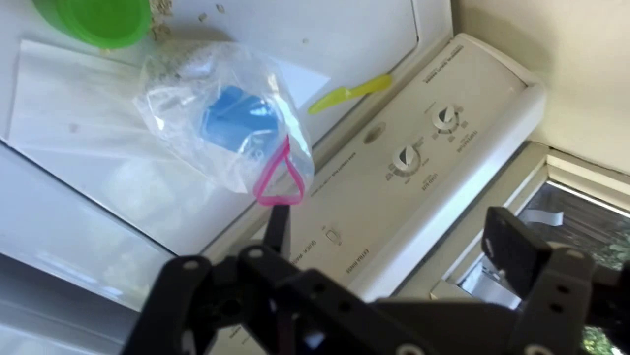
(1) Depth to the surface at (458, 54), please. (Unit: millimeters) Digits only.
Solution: 612
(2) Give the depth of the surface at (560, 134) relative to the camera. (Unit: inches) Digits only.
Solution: 28.3
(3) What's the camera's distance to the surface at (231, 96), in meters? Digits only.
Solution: 0.364
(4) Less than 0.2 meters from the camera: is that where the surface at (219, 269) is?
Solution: Yes
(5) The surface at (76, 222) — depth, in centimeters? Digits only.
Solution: 38.3
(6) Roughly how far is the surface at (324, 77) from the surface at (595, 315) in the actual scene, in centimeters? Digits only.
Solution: 43.9
